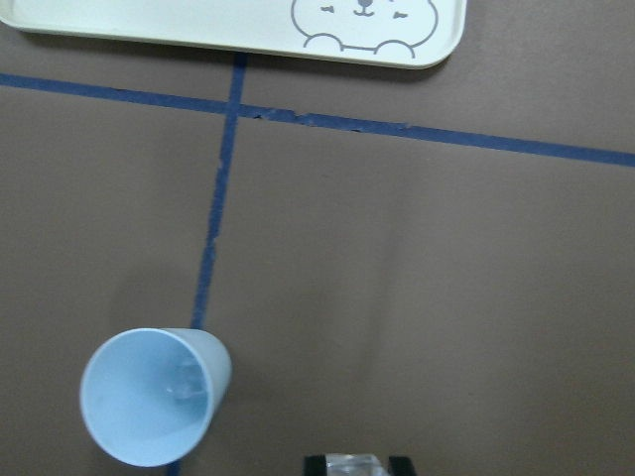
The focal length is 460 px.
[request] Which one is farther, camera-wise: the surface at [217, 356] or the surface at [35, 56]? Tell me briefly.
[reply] The more distant is the surface at [35, 56].
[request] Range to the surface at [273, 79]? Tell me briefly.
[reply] 34.7 centimetres or so.
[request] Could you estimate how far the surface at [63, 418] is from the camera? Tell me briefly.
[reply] Close to 33.5 centimetres.
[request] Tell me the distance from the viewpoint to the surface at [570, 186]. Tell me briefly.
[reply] About 32.1 centimetres from the camera.
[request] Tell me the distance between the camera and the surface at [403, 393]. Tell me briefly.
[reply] Maybe 31.7 centimetres.
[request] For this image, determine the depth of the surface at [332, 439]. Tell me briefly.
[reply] Somewhere near 31.7 centimetres.
